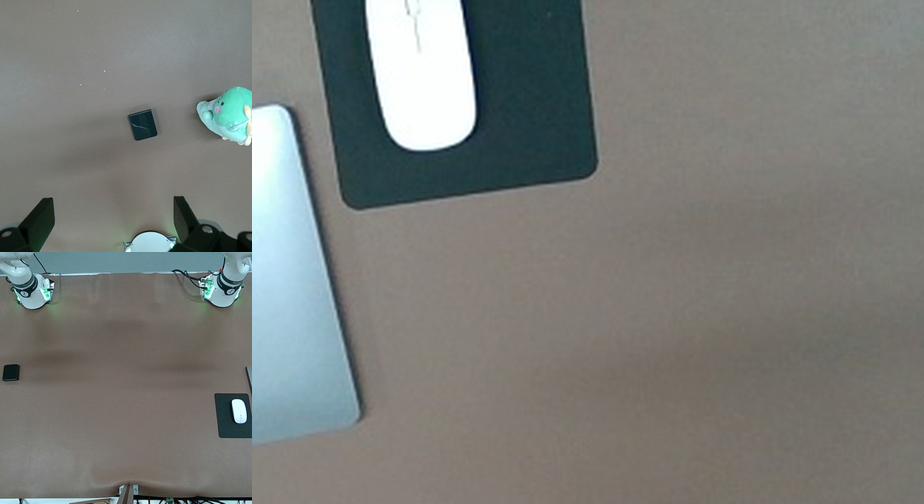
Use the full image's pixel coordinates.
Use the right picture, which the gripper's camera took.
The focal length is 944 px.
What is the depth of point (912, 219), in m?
0.60
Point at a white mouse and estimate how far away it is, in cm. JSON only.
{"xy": [422, 54], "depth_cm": 56.5}
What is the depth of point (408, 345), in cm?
62.5
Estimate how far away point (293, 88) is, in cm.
58.9
